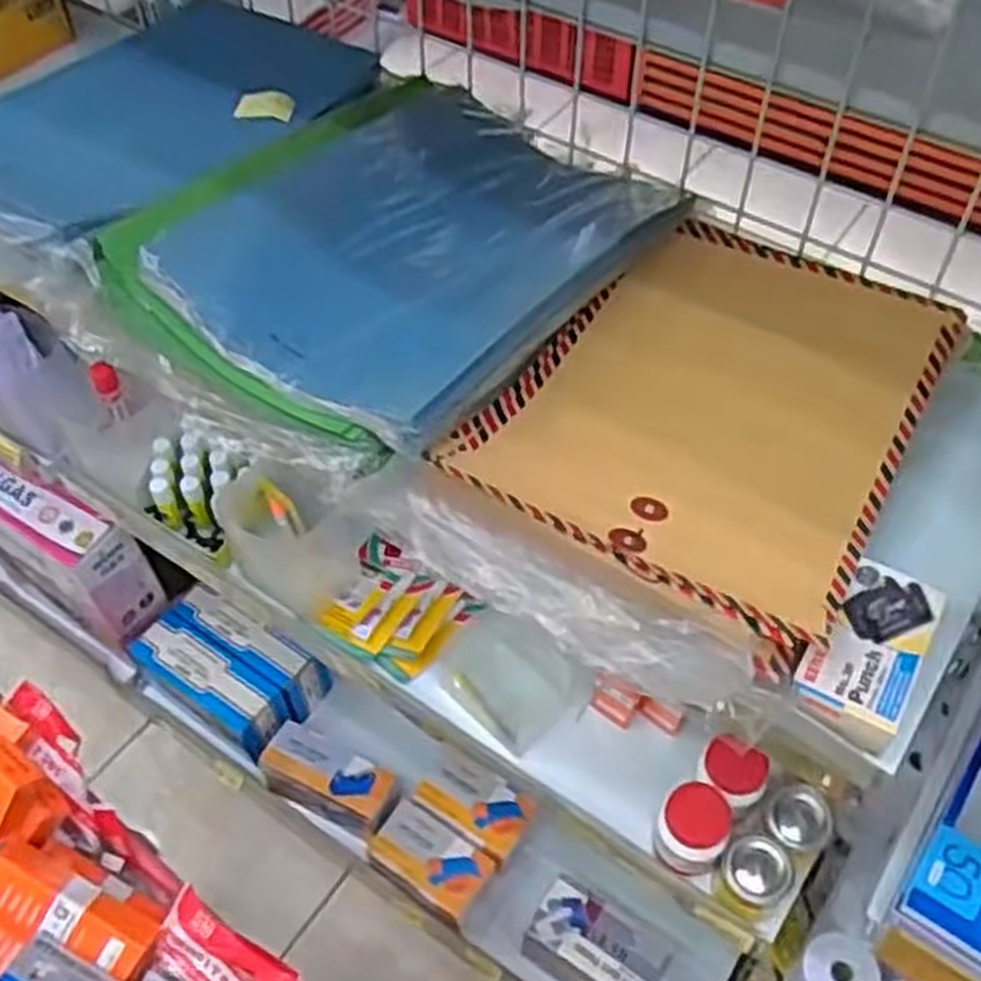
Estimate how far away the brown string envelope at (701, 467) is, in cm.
70.0
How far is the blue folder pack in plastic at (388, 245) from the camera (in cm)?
75.2
